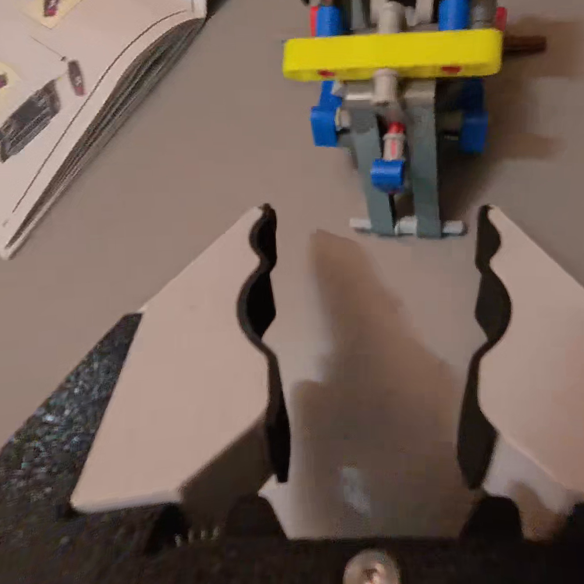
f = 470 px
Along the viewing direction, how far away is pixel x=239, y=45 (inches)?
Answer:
Approximately 8.2 in
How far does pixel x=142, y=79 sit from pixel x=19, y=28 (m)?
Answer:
Approximately 0.069 m
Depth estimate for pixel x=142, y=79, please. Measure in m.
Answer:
Approximately 0.220 m
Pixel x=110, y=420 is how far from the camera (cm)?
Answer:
Approximately 7.9 cm
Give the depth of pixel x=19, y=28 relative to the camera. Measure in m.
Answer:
Approximately 0.239 m
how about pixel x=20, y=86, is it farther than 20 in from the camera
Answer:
No
